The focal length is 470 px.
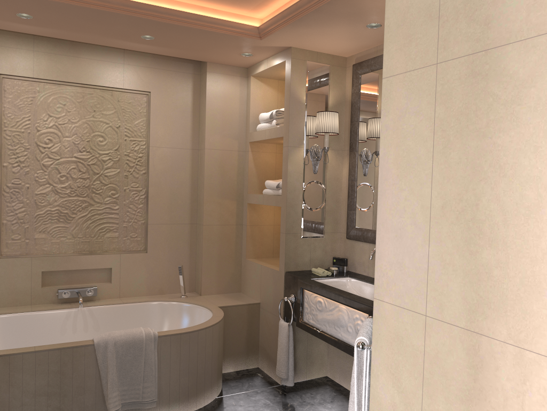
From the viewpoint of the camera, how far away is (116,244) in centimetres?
384

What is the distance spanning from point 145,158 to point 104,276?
101cm

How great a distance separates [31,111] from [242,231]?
74.6 inches

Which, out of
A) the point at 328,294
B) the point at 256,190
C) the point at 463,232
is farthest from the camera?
the point at 256,190

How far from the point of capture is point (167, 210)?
400cm

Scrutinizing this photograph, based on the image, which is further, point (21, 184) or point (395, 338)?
point (21, 184)

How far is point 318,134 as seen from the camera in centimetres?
352

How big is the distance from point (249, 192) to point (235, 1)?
1.60m

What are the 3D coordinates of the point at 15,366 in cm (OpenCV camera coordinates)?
(-140, 87, 257)

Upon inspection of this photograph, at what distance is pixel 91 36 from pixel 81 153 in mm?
879

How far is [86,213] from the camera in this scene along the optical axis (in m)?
3.72

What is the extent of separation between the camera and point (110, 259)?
380 cm

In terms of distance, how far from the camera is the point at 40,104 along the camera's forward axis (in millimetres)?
3532

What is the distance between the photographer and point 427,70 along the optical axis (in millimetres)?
1207

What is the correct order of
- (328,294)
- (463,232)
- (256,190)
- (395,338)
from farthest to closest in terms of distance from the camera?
(256,190)
(328,294)
(395,338)
(463,232)

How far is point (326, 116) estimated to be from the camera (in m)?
3.37

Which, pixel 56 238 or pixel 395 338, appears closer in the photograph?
pixel 395 338

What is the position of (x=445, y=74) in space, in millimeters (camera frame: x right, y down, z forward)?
(419, -319, 1157)

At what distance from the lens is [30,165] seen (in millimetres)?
3520

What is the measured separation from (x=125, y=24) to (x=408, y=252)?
8.47ft

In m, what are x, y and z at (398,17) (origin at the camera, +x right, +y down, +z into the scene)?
(0.34, -0.52, 1.30)

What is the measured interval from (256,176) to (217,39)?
1.23 metres

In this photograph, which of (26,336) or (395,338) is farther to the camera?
(26,336)
